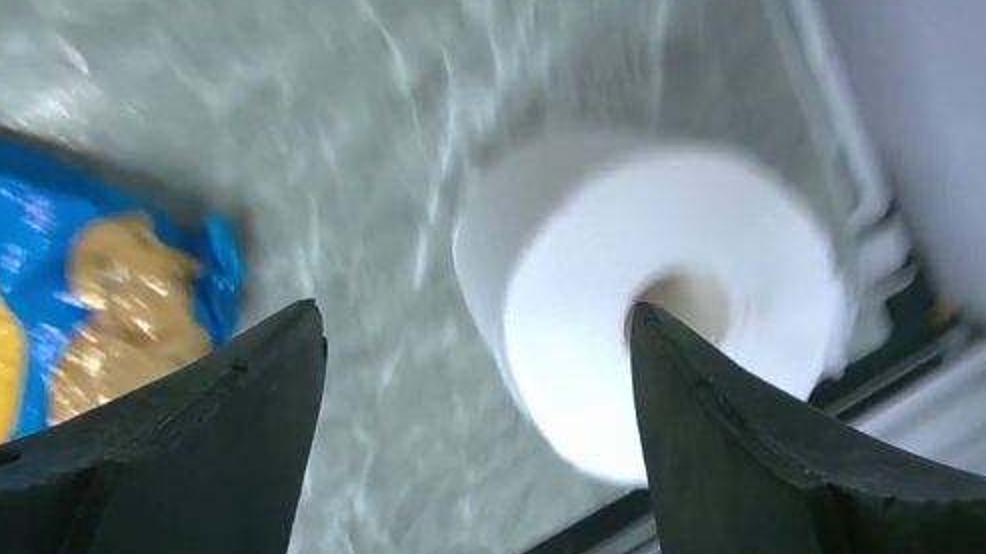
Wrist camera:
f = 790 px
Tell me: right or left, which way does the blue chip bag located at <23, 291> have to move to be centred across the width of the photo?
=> right
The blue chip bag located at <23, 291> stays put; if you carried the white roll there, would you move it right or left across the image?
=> left
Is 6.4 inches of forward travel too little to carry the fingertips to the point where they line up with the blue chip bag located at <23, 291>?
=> no
